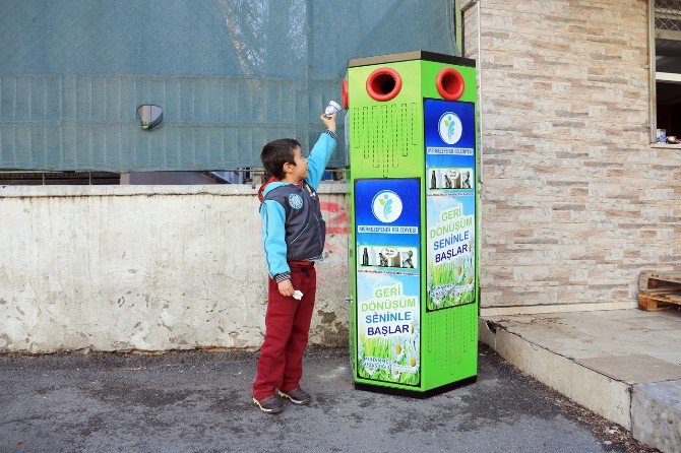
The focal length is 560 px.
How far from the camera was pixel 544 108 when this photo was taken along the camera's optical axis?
16.5 ft

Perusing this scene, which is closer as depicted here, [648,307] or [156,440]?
[156,440]

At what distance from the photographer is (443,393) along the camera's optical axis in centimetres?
370

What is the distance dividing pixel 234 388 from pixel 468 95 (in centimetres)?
254

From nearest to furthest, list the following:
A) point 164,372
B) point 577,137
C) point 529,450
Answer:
1. point 529,450
2. point 164,372
3. point 577,137

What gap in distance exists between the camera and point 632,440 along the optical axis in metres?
2.99

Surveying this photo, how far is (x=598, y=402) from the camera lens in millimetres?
3291

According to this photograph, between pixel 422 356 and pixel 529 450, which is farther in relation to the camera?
pixel 422 356

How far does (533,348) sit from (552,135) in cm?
209

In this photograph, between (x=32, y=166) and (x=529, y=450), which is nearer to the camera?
(x=529, y=450)

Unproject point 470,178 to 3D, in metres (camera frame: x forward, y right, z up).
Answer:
(3.75, 0.87, 0.32)

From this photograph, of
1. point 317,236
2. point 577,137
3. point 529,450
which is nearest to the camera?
point 529,450

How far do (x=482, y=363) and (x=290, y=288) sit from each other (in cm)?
188

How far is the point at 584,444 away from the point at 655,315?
2576 millimetres

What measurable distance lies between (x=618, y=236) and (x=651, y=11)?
7.14 feet

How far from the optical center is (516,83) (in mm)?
4945

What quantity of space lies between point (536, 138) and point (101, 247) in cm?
380

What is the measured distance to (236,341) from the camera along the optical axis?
14.9 ft

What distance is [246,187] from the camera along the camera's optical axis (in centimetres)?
447

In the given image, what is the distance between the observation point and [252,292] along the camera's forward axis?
4512mm

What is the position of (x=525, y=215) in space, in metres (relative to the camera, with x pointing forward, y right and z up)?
(5.00, 1.66, 0.10)

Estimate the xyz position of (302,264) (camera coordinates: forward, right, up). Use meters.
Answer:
(3.45, -0.23, -0.23)

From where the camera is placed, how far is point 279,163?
3.46 metres
